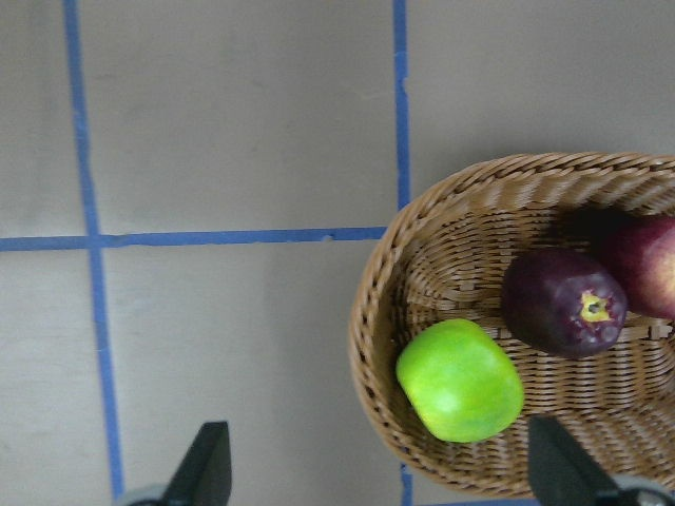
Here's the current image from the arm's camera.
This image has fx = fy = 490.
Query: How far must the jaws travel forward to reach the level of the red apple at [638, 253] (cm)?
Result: 18.4 centimeters
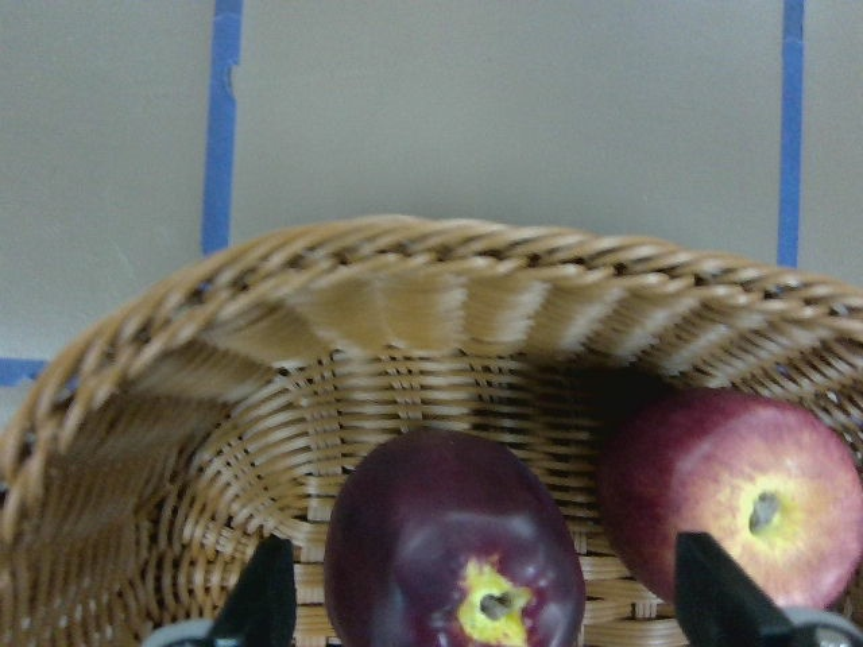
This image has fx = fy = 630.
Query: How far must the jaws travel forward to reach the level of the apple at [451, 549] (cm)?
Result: 0.5 centimeters
